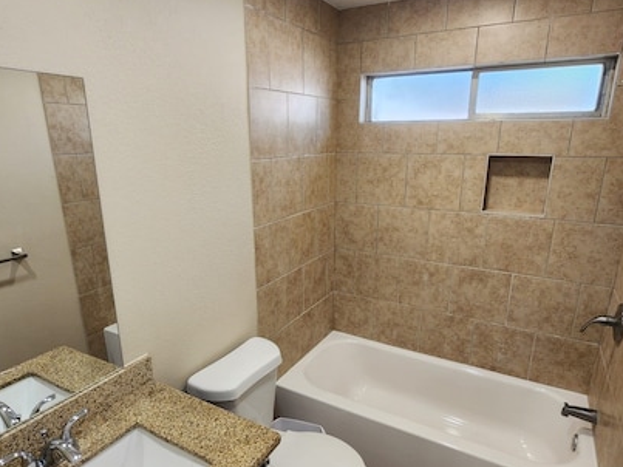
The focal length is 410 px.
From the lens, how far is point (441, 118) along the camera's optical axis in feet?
7.34

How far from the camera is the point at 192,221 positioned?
155 centimetres

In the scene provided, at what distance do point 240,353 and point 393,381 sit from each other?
1.22 m

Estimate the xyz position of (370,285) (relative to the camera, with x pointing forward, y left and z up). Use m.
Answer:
(2.61, -0.38, -0.34)

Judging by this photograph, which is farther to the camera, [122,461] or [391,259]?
[391,259]

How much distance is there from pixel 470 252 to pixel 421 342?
66 centimetres

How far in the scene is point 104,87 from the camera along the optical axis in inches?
46.6

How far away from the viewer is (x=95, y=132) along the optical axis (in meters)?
1.17

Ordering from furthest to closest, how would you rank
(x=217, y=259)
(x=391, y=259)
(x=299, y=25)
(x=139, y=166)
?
(x=391, y=259), (x=299, y=25), (x=217, y=259), (x=139, y=166)

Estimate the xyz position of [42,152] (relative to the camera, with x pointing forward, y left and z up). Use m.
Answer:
(1.07, 0.71, 0.21)

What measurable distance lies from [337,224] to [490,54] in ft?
4.04

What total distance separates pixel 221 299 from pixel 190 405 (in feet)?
1.77

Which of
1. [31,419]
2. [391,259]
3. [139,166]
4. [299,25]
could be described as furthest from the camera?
[391,259]

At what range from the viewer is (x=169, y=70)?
1.38 m

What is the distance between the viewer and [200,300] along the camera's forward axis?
5.38ft

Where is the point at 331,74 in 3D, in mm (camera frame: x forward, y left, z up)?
(2365, -111, 898)

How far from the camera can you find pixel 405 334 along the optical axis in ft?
8.42

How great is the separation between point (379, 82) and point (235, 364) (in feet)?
5.78

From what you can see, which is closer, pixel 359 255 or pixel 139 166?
pixel 139 166

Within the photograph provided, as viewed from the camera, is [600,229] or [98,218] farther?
[600,229]

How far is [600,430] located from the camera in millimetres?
1743

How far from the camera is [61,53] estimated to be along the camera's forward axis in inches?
42.1

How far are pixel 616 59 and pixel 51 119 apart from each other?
2.25 meters
